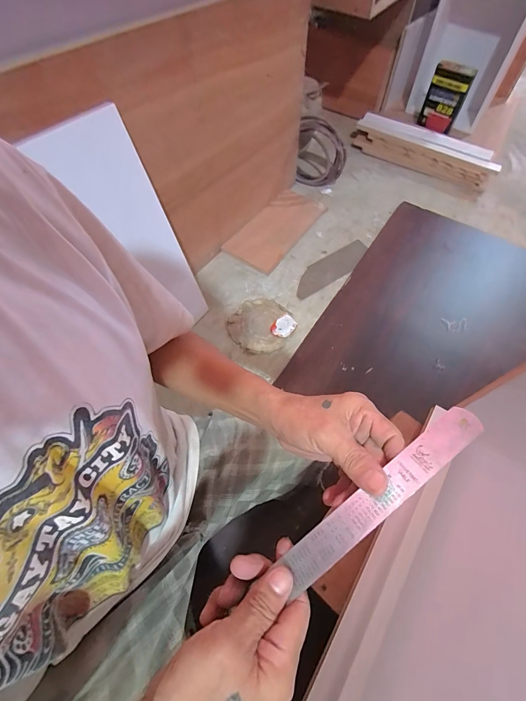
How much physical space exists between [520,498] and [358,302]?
668 mm

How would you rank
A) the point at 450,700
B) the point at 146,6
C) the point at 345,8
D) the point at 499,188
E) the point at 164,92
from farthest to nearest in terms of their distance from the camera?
the point at 499,188
the point at 345,8
the point at 164,92
the point at 146,6
the point at 450,700

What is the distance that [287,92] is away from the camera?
1.015 meters

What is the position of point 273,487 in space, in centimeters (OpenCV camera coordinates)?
(2.5, 26.2, 60.7)

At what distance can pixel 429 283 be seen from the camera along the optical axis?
105.5cm

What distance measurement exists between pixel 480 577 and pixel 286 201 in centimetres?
129.3

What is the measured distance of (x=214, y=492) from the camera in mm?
517

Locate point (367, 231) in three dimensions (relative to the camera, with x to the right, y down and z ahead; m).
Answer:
(0.414, -0.464, 1.202)

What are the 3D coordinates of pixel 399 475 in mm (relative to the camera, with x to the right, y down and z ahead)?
(107, 97, 238)

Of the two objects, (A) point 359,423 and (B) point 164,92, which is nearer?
(A) point 359,423

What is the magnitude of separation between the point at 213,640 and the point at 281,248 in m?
1.116

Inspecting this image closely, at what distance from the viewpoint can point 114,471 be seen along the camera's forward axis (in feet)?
0.901

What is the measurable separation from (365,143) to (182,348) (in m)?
1.549

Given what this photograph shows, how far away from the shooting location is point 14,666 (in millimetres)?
220

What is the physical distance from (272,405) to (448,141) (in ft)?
5.207

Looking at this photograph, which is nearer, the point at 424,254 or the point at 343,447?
the point at 343,447

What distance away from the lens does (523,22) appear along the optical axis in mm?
1125

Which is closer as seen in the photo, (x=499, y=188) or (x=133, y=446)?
(x=133, y=446)

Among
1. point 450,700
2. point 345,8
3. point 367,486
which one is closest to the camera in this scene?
point 367,486

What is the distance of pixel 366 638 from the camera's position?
0.533 metres

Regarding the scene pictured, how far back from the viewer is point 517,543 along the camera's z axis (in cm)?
55.0

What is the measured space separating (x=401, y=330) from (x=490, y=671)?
0.760 m

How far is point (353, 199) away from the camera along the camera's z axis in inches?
50.95
